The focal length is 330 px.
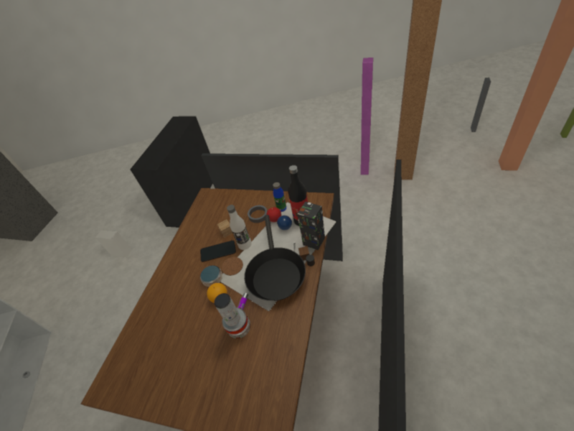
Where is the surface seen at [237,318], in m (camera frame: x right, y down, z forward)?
(-0.165, 0.345, 1.104)

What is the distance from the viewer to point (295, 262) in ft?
4.34

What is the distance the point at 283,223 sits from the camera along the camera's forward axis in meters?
1.42

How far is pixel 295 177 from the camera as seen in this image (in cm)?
128.9

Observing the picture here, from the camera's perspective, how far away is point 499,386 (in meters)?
1.58

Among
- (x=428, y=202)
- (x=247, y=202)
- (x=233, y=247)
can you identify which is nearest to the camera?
(x=233, y=247)

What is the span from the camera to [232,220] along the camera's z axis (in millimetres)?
1308

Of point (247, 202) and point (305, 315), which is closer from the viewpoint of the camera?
point (305, 315)

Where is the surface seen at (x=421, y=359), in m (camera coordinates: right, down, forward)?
(0.699, 0.748, 1.714)

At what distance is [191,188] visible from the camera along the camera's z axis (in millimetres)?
2628

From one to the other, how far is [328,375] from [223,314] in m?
0.95

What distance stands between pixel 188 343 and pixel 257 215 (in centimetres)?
63.2

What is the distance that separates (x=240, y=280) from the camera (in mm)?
1318

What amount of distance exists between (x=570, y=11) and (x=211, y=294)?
2.32 metres

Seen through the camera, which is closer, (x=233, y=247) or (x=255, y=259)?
(x=255, y=259)

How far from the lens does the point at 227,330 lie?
1.11 m

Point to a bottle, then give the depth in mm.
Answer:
(239,229), 1329 mm

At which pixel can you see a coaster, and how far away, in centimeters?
[232,266], 136.7 centimeters

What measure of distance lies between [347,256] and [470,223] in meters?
0.87
